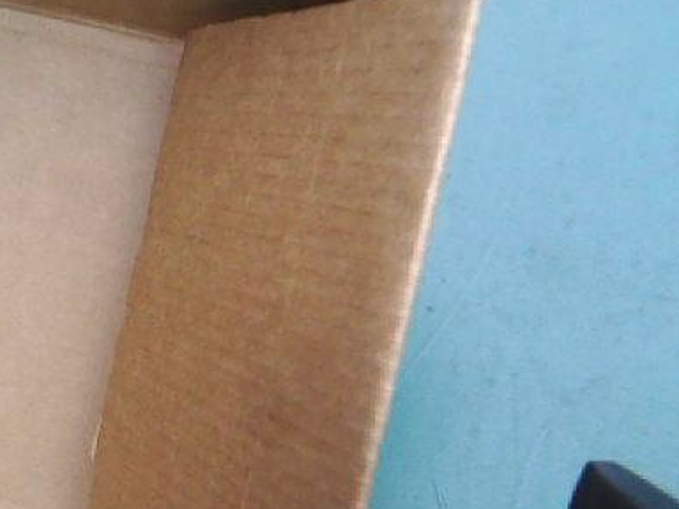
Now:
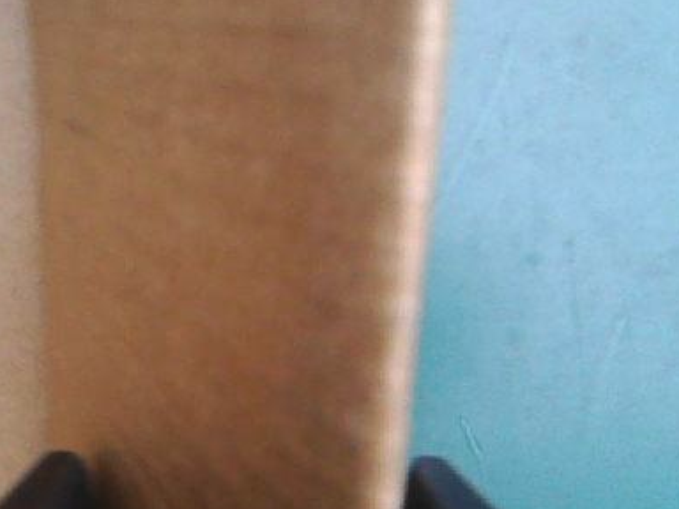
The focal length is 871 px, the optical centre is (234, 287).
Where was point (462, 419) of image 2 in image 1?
[434, 481]
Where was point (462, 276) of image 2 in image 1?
[445, 384]
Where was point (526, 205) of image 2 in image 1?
[490, 346]
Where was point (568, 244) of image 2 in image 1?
[514, 375]
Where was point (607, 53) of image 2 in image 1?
[547, 261]
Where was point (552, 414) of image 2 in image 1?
[494, 487]
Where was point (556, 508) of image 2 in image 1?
out of view
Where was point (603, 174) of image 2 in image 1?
[540, 334]
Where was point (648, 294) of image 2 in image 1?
[563, 415]
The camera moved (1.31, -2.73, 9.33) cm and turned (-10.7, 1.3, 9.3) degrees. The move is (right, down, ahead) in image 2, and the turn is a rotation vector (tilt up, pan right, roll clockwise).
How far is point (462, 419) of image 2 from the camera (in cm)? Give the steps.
In image 1: (434, 481)
Lens distortion: small
Corrected for the turn = (434, 481) rotated by (10.7, -1.3, -9.3) degrees = (425, 283)
Disparity in y = 283 - 419 = -136 px
Pixels from centre = 283 - 287 = -4 px
Depth = (focal length · move down - pixels from centre · move ahead) / disparity = (871 · (-2.73) - (-4) · 9.33) / (-136) = (-2377.83 - (-37.32)) / (-136) = -2340.51 / (-136) = 17.2 cm
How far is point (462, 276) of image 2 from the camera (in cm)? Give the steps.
In image 1: (445, 384)
Lens distortion: small
Corrected for the turn = (445, 384) rotated by (10.7, -1.3, -9.3) degrees = (424, 188)
Disparity in y = 188 - 276 = -88 px
Pixels from centre = 188 - 287 = -99 px
Depth = (focal length · move down - pixels from centre · move ahead) / disparity = (871 · (-2.73) - (-99) · 9.33) / (-88) = (-2377.83 - (-923.67)) / (-88) = -1454.16 / (-88) = 16.5 cm
